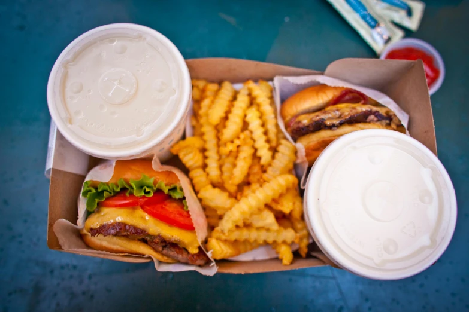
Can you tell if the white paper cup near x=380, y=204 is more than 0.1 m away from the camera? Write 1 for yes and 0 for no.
1
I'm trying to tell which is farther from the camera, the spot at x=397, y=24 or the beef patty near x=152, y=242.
spot at x=397, y=24
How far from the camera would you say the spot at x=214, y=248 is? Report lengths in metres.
0.271
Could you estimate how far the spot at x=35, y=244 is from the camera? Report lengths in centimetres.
33.7
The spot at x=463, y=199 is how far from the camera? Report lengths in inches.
13.6
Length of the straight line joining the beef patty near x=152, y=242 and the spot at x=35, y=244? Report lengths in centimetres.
13.1
